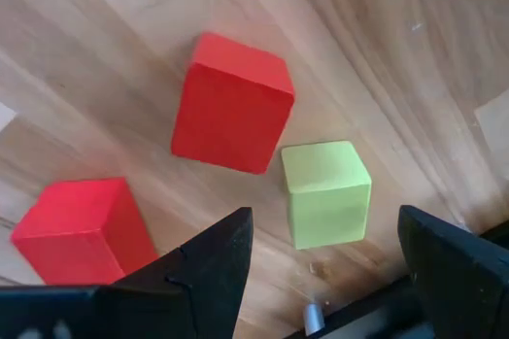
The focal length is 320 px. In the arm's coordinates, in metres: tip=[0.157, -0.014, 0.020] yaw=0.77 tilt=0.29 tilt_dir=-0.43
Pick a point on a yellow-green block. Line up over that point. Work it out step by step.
Yellow-green block: at (328, 179)
Where the gripper would land: (328, 209)
Error right in the image ≈ 0.001 m
Error up in the image ≈ 0.010 m
Image right, in the arm's axes = (cos(yaw), sin(yaw)) = (cos(0.77), sin(0.77)) = (0.718, 0.696)
Image up, in the arm's axes = (-sin(yaw), cos(yaw)) = (-0.696, 0.718)
Move = error right * image right + error up * image up = 0.001 * (0.718, 0.696) + 0.010 * (-0.696, 0.718) = (-0.006, 0.008) m
New position = tip + move = (0.157, -0.014) + (-0.006, 0.008) = (0.151, -0.006) m
Length of the move = sqrt((-0.006)^2 + 0.008^2) = 0.010 m
Lined up before moving (within 0.02 m)? 0.010 < 0.02, so yes
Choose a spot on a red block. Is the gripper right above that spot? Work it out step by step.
Red block: at (238, 97)
Where the gripper would land: (328, 209)
Error right in the image ≈ -0.026 m
Error up in the image ≈ 0.045 m
Image right, in the arm's axes = (cos(yaw), sin(yaw)) = (cos(0.77), sin(0.77)) = (0.718, 0.696)
Image up, in the arm's axes = (-sin(yaw), cos(yaw)) = (-0.696, 0.718)
Move = error right * image right + error up * image up = -0.026 * (0.718, 0.696) + 0.045 * (-0.696, 0.718) = (-0.050, 0.014) m
New position = tip + move = (0.157, -0.014) + (-0.050, 0.014) = (0.107, 0.000) m
Length of the move = sqrt((-0.050)^2 + 0.014^2) = 0.052 m
Lined up (within 0.02 m)? 0.052 >= 0.02, so no
